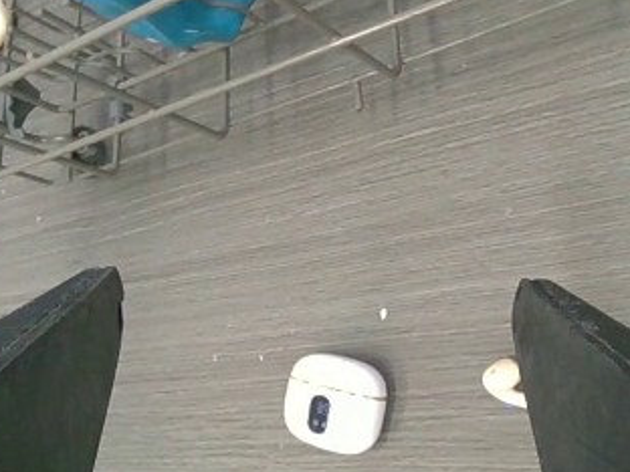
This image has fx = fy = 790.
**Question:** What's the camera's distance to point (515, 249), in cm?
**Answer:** 36.6 centimetres.

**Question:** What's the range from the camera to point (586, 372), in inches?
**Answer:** 4.3 inches.

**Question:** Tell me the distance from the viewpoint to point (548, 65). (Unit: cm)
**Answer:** 37.4 centimetres.

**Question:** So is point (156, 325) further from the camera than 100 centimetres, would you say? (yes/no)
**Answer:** No.

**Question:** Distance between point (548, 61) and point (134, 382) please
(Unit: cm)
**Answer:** 30.7 centimetres.

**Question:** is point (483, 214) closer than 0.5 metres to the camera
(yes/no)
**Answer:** Yes.

